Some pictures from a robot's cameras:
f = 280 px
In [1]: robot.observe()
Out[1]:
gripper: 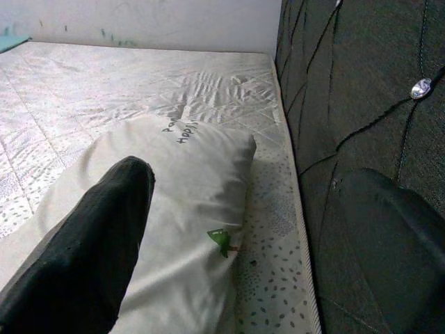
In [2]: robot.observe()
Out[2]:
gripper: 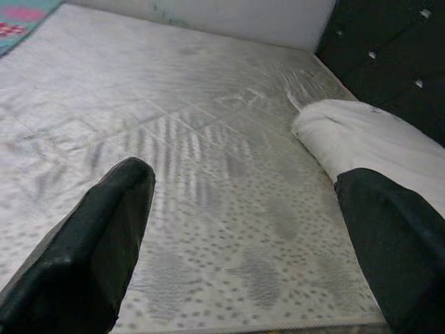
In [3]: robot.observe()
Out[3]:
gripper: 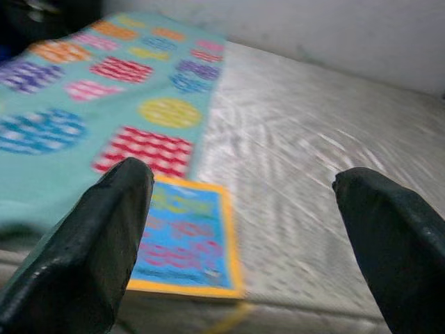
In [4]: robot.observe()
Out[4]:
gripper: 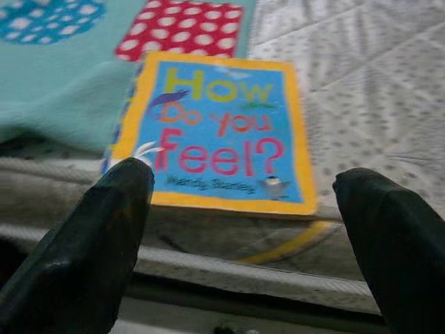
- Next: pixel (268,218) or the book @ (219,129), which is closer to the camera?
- It looks like pixel (268,218) is nearer.
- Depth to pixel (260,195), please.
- Looks like 8.7 inches.
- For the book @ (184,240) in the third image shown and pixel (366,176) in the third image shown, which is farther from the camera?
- That would be the book @ (184,240) in the third image shown.
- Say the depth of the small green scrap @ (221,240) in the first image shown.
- Around 14.9 inches.
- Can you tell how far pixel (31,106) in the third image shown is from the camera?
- Pixel (31,106) in the third image shown sits about 20.2 inches away.
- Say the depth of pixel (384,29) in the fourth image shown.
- Roughly 15.3 inches from the viewpoint.
